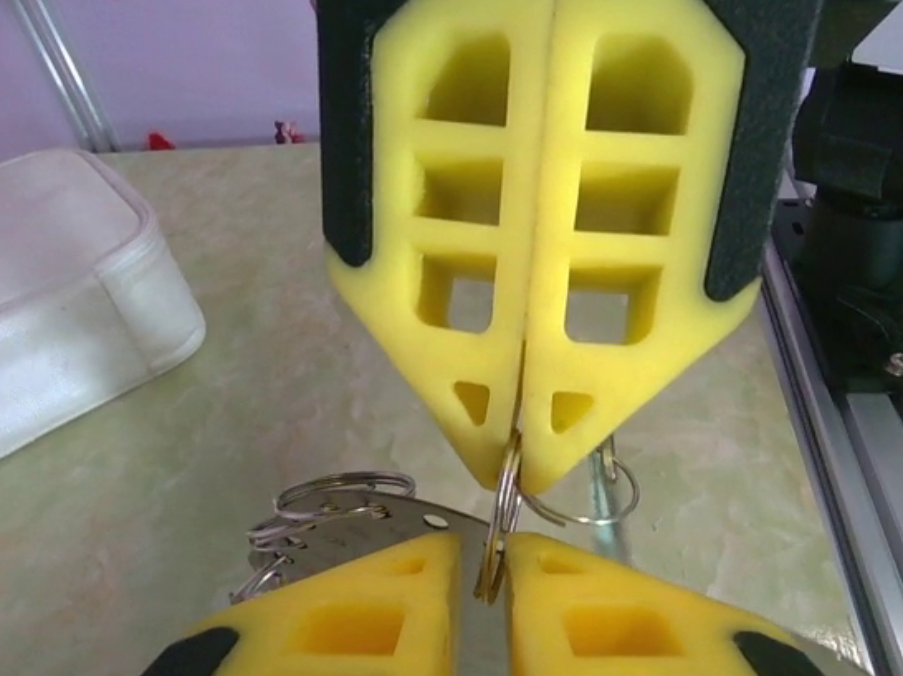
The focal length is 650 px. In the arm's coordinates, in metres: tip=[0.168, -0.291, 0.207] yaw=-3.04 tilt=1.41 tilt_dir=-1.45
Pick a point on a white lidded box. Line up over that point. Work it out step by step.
White lidded box: pixel (43, 306)
Where the gripper would land: (480, 523)
Gap right in the image ≈ -0.268 m
Gap up in the image ≈ 0.232 m
Image right, in the arm's axes = (cos(yaw), sin(yaw)) = (cos(-3.04), sin(-3.04)) = (-0.995, -0.101)
Image up, in the arm's axes = (-sin(yaw), cos(yaw)) = (0.101, -0.995)
Move = gap right × image right + gap up × image up = -0.268 × (-0.995, -0.101) + 0.232 × (0.101, -0.995) = (0.290, -0.204) m
New position = tip + move = (0.168, -0.291) + (0.290, -0.204) = (0.458, -0.495) m
Distance to move = √(0.290² + (-0.204)²) = 0.355 m
Lined up to begin with (within 0.02 m)? 0.355 ≥ 0.02, so no
